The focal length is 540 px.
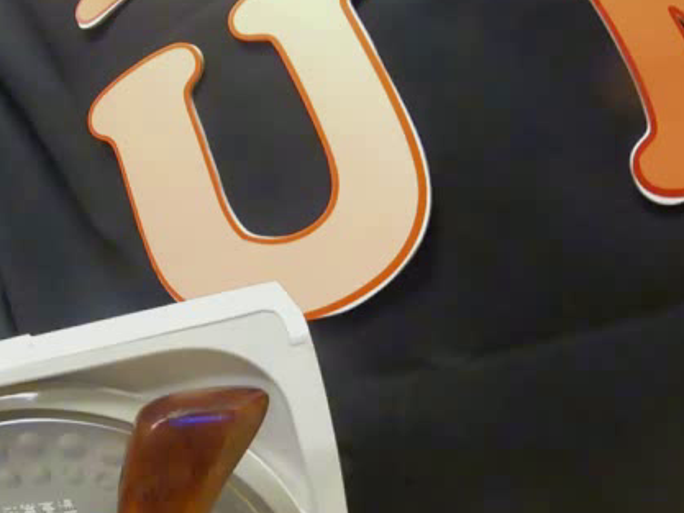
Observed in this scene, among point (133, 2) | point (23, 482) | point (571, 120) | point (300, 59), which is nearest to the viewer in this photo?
point (23, 482)

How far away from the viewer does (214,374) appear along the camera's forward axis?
0.553ft

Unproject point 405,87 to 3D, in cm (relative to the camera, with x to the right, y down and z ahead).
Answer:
(5.7, -14.2, 38.2)

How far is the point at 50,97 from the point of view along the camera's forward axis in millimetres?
510

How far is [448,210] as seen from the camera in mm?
388

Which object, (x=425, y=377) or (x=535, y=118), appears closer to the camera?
(x=535, y=118)

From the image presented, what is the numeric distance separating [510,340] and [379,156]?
7.22 inches

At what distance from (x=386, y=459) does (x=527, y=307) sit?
0.621 ft

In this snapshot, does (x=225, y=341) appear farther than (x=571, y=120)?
No

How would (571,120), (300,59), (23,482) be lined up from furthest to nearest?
(300,59) > (571,120) > (23,482)

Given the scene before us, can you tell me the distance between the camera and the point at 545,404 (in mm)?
383

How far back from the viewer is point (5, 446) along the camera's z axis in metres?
0.152

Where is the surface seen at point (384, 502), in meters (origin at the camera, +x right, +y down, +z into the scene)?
(0.056, 0.249, 0.439)

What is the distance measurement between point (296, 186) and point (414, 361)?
183 mm

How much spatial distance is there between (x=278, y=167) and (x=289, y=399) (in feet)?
0.978

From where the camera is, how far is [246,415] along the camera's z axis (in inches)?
3.89

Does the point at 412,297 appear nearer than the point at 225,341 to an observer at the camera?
No

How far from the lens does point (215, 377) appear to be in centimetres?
16.9

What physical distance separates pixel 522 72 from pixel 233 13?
249 millimetres

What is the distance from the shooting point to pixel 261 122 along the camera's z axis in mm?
422

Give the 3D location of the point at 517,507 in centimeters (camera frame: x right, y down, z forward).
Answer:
(17.7, 23.5, 40.1)

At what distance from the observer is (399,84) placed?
1.259ft

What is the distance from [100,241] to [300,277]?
8.76 inches
